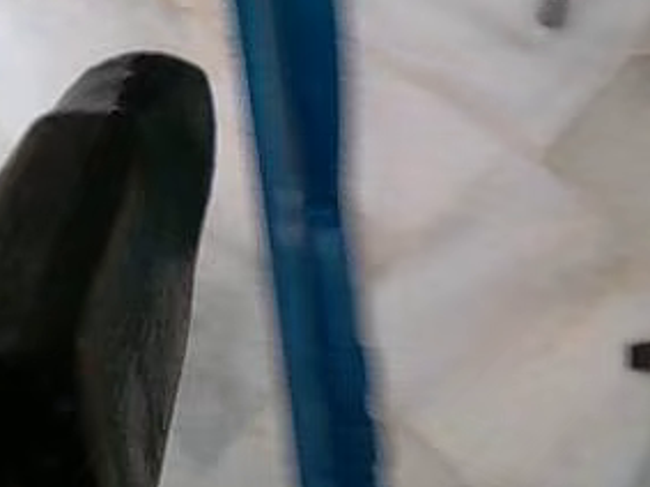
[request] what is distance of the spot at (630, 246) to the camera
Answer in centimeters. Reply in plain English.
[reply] Along the camera's viewing axis, the spot at (630, 246) is 86.1 centimeters out.
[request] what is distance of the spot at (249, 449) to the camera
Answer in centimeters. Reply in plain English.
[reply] Along the camera's viewing axis, the spot at (249, 449) is 78.7 centimeters out.
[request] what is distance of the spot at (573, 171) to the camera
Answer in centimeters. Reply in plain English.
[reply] Along the camera's viewing axis, the spot at (573, 171) is 88.1 centimeters out.
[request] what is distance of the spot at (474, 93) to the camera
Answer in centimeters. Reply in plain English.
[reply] Along the camera's viewing axis, the spot at (474, 93) is 90.2 centimeters out.
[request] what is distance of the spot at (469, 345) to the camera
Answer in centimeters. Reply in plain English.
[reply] Along the camera's viewing axis, the spot at (469, 345) is 82.2 centimeters out.
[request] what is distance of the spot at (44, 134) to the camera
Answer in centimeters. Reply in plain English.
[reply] Along the camera's viewing axis, the spot at (44, 134) is 7.3 centimeters out.
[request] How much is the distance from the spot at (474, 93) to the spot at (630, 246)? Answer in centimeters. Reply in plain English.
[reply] As the crow flies, the spot at (474, 93) to the spot at (630, 246) is 21.1 centimeters.
